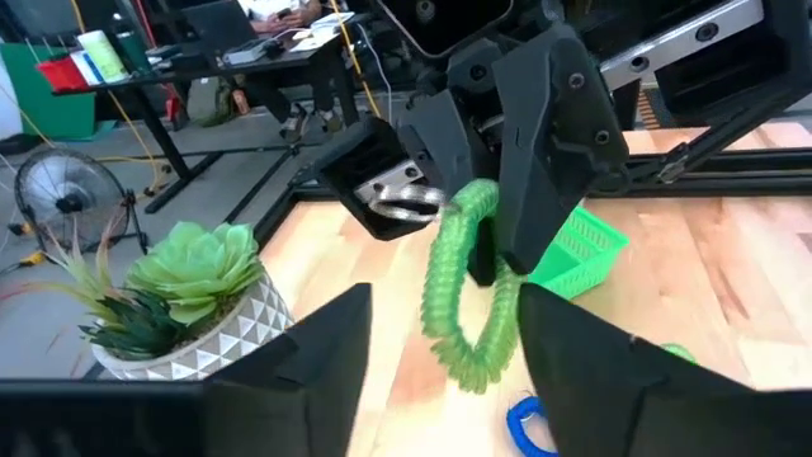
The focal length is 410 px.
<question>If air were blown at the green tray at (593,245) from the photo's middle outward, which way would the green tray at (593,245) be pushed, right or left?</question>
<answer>right</answer>
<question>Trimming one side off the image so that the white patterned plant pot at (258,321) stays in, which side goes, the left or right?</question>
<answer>right</answer>
